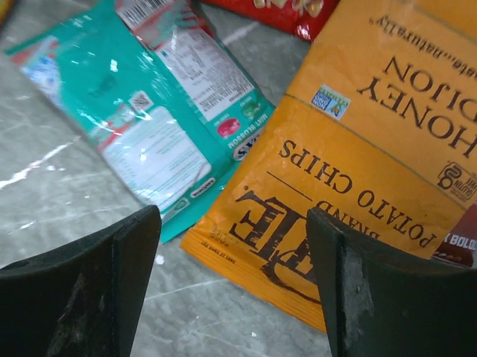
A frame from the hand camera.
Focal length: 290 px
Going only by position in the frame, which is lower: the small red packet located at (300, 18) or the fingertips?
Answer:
the fingertips
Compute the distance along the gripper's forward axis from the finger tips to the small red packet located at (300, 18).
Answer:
around 16.2 cm
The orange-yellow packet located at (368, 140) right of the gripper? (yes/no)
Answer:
yes
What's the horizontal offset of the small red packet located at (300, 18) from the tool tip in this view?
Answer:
4.7 cm to the right
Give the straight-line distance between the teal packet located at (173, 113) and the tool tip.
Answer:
around 9.3 cm
